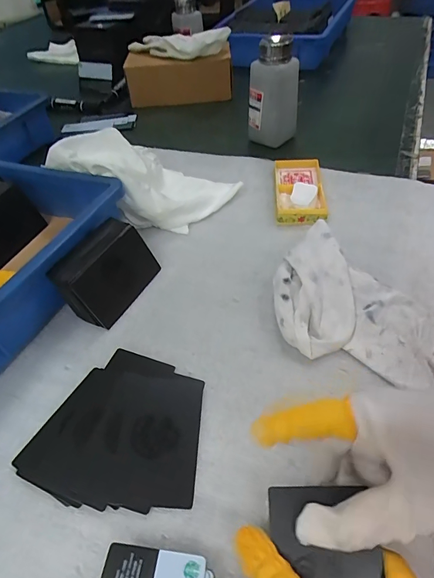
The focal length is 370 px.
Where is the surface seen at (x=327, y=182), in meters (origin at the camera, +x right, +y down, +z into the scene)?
(0.135, -0.130, 0.455)

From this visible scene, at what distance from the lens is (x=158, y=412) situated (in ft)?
0.879

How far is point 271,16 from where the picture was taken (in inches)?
30.19

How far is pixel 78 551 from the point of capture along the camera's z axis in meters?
0.218

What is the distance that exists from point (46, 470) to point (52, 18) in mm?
1170

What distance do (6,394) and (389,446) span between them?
0.887 ft

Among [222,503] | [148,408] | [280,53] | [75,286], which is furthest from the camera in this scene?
[280,53]

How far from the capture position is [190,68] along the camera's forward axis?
60.0 cm

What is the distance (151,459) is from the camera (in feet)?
0.811

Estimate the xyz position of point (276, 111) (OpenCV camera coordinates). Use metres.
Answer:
(0.079, -0.236, 0.496)

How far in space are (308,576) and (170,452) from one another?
0.349 feet

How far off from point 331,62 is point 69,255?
0.690 metres

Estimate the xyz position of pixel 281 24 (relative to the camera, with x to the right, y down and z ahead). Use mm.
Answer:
(133, -541, 765)

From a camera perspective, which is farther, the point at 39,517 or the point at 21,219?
the point at 21,219

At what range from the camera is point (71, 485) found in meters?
0.240

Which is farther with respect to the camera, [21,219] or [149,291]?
[21,219]

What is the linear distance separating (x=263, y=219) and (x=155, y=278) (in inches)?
5.53

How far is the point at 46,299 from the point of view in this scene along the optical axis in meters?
0.324

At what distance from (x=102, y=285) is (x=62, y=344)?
2.41 inches

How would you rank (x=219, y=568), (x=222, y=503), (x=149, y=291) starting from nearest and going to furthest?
(x=219, y=568), (x=222, y=503), (x=149, y=291)

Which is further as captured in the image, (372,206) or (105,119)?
(105,119)

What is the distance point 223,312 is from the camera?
328 millimetres

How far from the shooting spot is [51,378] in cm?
29.9
